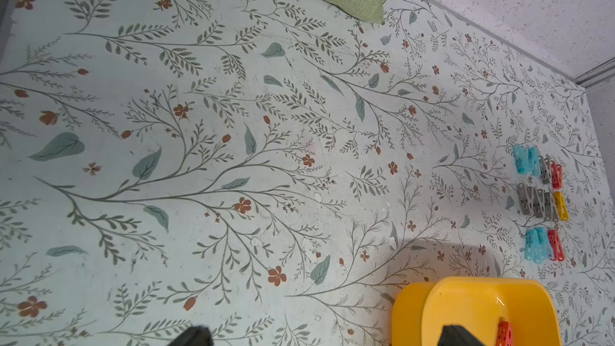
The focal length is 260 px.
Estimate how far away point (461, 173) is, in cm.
42.8
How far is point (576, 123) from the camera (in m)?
0.678
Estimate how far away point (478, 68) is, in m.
0.518
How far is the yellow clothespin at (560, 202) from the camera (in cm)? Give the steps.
Physical size ≈ 6.1 cm
Edges: (557, 191), (565, 220)
Size in pixels = √((565 − 557)² + (220 − 191)²) = 30 px
Depth = focal length × physical size ÷ size in pixels = 260 × 6.1 ÷ 30 = 52.9 cm
